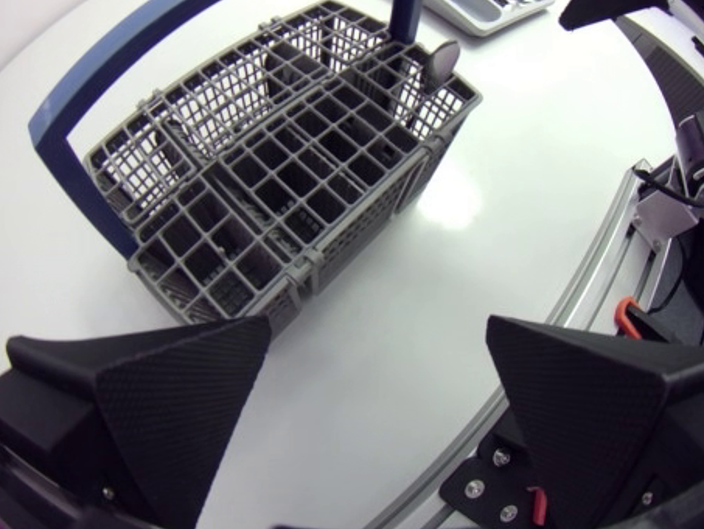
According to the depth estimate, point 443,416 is 26 cm from the camera.
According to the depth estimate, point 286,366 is 26 cm from the camera.
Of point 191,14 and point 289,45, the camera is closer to point 191,14.
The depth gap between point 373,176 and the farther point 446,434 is 6 cm.
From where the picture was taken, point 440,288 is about 28 cm away.
